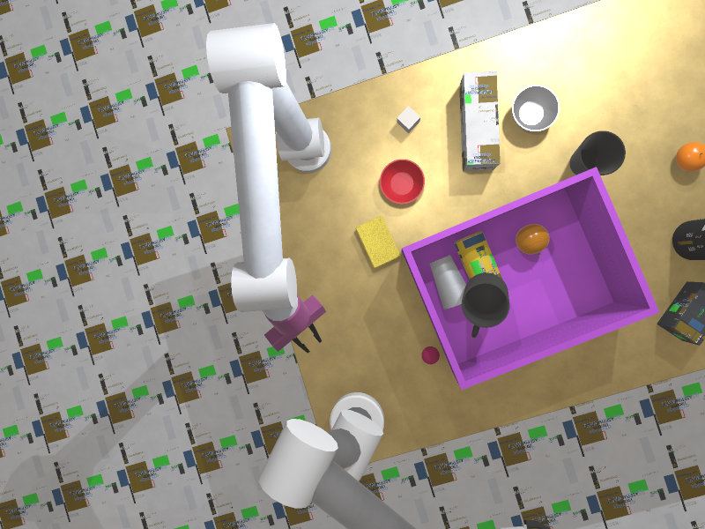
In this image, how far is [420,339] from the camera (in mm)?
1198

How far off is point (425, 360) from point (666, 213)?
0.620 m

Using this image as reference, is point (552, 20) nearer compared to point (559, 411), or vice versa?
point (552, 20)

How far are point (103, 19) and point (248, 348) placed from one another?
1.364 m

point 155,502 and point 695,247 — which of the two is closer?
point 695,247

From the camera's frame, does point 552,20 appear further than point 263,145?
Yes

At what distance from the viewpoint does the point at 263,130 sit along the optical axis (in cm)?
73.9

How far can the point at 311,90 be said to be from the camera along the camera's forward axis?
6.323 ft

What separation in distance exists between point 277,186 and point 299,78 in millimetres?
1277

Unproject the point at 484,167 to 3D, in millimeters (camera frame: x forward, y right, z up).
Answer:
(1153, 289, 212)

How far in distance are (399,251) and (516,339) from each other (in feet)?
1.077

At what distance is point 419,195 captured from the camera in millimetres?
1198

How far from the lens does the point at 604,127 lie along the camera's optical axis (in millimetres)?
1163

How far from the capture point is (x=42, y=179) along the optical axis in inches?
79.37

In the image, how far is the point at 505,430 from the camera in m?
1.868

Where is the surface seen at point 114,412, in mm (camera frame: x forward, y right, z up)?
(1992, -904, -560)

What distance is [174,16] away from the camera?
6.469ft
